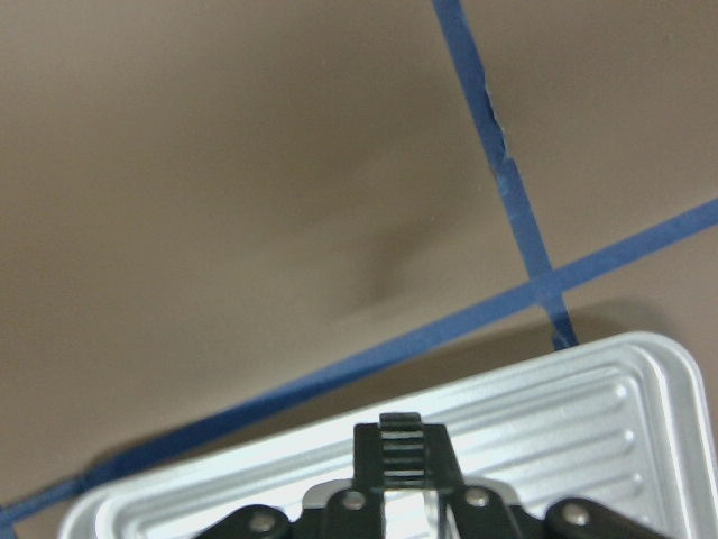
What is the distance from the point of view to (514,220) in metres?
0.20

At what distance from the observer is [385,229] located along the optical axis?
0.20m

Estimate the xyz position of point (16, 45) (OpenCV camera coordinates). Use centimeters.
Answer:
(-12.4, -8.1, 18.6)

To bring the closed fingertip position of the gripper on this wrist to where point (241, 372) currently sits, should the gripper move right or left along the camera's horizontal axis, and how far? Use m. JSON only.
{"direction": "left", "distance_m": 0.059}

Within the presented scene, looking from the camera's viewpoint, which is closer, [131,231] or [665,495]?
[131,231]

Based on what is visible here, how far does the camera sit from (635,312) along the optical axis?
210 mm

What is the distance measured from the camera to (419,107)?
0.20m

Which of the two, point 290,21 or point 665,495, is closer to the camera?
point 290,21

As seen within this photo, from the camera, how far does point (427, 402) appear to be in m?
0.20

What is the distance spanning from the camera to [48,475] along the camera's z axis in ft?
0.68

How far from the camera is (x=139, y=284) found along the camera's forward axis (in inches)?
7.85

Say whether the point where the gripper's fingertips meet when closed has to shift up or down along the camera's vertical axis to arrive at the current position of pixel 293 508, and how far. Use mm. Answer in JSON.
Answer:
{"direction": "down", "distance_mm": 39}

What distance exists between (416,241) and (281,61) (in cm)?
8.4

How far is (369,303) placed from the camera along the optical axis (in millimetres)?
204

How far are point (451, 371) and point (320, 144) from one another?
0.10 meters

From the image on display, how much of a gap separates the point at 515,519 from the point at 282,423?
118mm

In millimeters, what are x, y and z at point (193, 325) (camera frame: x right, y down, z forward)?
(-65, 22, 202)

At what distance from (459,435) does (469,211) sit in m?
0.09

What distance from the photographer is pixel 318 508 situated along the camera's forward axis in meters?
0.12

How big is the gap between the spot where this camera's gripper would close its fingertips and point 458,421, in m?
0.06

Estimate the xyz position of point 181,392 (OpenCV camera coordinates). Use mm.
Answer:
(-71, 48, 205)

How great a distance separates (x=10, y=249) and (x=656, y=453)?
269 mm

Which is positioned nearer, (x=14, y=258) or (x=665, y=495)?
(x=14, y=258)

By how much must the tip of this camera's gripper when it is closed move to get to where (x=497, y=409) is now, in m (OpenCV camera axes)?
(0.043, -0.002, 0.049)

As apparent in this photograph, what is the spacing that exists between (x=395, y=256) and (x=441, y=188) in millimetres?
32
